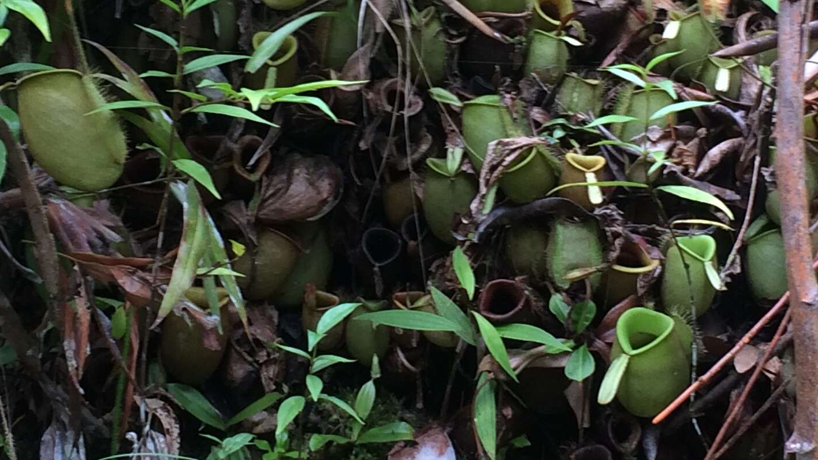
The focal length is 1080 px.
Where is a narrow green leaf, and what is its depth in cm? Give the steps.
Location: (187, 246)
Edge pixels: (164, 316), (195, 188)
Span in pixels = √((195 - 164)² + (316 - 188)²) = 132 px
True span ≈ 7.9 cm
Depth = focal length × true span / span in pixels = 1080 × 7.9 / 132 = 64.6 cm
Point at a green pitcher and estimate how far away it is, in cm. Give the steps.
Location: (647, 362)
Edge pixels: (631, 412), (662, 314)
Span in pixels = √((662 - 631)² + (412 - 314)²) = 103 px
True span ≈ 6.7 cm
Depth = focal length × true span / span in pixels = 1080 × 6.7 / 103 = 70.3 cm
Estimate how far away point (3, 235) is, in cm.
71.1
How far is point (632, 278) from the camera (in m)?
0.753
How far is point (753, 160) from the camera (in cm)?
79.3
